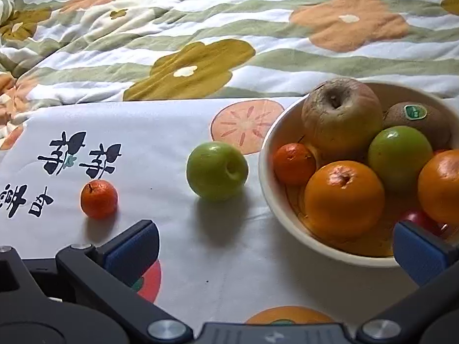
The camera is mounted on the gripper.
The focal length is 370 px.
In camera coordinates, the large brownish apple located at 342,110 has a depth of 296 millimeters.
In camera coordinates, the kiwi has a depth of 312 millimeters.
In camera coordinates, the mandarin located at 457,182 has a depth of 231 millimeters.
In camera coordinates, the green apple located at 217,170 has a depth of 302 millimeters.
